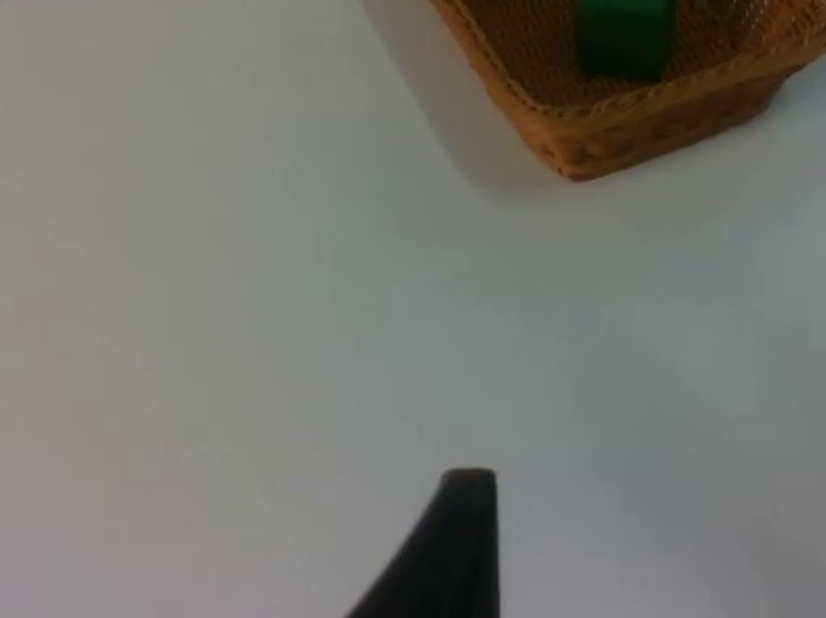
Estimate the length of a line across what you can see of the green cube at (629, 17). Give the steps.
True span ≈ 5.6 cm
Endpoints: (576, 14), (675, 21)
Apparent span = sqrt((675 - 576)^2 + (21 - 14)^2) = 99 px
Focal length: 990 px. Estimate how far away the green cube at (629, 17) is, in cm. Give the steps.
Depth = focal length * true span / apparent span = 990 * 5.6 / 99 = 56.0 cm
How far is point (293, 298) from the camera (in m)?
0.501
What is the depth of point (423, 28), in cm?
63.9
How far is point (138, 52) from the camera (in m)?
0.630
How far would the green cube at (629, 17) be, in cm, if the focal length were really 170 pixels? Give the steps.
Depth = focal length * true span / apparent span = 170 * 5.6 / 99 = 9.6 cm
